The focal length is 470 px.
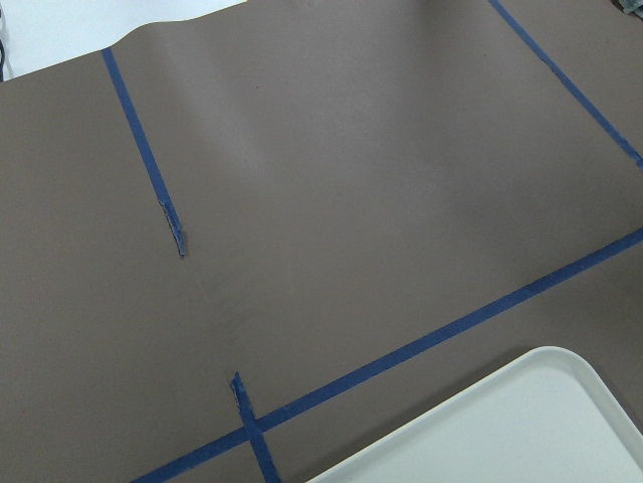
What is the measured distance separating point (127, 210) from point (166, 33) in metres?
0.209

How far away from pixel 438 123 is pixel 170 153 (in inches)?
9.91

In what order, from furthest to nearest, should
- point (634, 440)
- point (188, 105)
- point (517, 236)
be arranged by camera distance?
point (188, 105)
point (517, 236)
point (634, 440)

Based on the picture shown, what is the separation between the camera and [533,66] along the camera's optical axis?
472mm

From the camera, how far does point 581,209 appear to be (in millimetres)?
406

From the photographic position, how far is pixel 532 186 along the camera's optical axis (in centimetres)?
41.5

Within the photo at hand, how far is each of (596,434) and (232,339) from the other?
0.894 ft

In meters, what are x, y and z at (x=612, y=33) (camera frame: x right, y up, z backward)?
(0.307, 0.223, -0.492)

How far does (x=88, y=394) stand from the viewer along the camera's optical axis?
34.2 cm

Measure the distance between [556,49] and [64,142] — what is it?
0.495 metres

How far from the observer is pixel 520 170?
42.2cm

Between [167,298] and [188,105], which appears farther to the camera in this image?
[188,105]

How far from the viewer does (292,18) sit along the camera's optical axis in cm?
49.9

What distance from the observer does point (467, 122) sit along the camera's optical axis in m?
0.444

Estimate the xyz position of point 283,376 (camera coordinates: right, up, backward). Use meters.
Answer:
(-0.028, -0.099, -0.348)

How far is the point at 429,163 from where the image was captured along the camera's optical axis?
42.5cm

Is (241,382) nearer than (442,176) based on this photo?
Yes

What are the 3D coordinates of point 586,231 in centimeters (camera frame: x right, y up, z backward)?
(22.5, 1.0, -39.7)

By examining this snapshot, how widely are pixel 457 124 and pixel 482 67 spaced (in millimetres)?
78

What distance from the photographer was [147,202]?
407mm

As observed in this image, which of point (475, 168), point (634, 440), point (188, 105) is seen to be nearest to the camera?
point (634, 440)

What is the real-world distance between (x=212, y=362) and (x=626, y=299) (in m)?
0.330

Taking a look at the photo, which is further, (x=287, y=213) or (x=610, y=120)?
(x=610, y=120)
